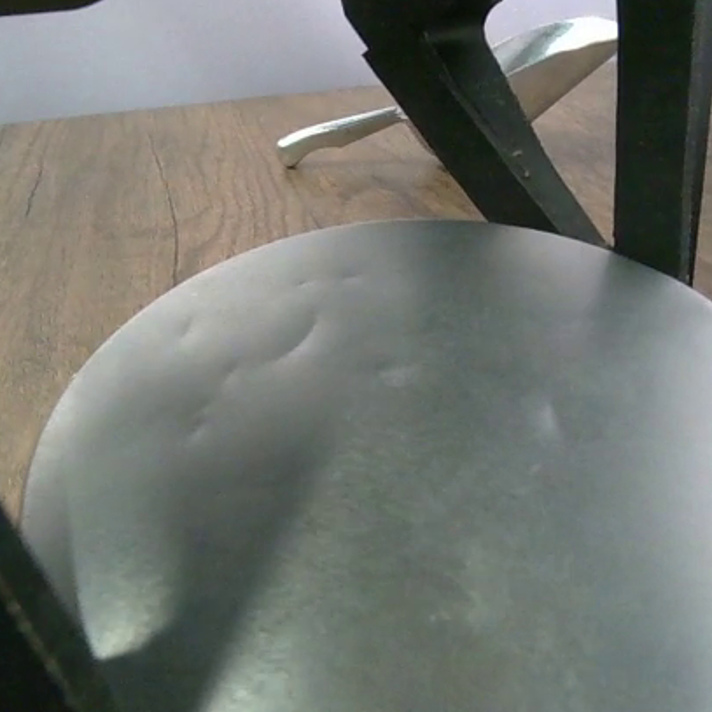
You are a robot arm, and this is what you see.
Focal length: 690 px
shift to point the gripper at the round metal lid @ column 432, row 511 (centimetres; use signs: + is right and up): [0, 3]
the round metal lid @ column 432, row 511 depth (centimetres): 6
